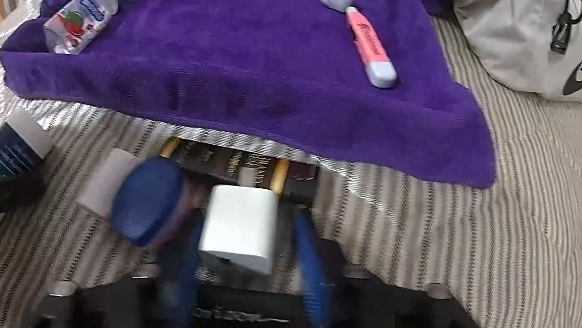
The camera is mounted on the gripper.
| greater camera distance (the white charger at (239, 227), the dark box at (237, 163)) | dark box |
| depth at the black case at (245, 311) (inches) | 4 |
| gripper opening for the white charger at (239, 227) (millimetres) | 26 |
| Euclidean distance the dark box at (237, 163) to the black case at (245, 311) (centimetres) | 7 |
